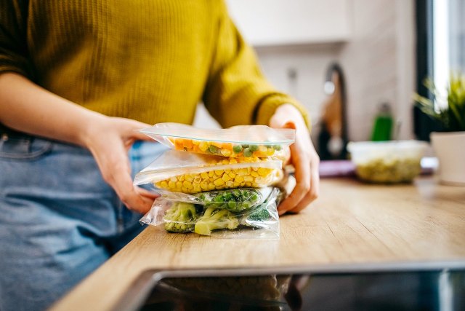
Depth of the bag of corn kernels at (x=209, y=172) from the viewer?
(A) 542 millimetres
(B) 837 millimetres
(A)
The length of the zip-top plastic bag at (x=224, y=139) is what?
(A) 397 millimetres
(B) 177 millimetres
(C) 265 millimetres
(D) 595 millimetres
(B)
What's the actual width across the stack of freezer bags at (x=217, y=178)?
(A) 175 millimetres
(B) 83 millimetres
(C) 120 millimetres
(A)
